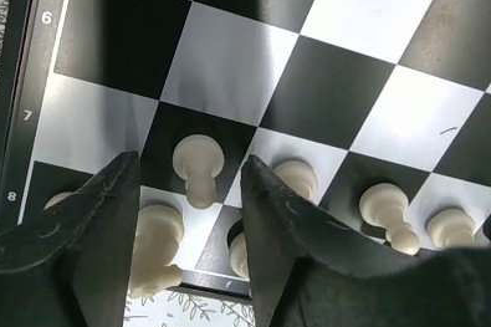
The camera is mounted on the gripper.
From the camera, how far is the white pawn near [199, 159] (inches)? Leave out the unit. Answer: 5.7
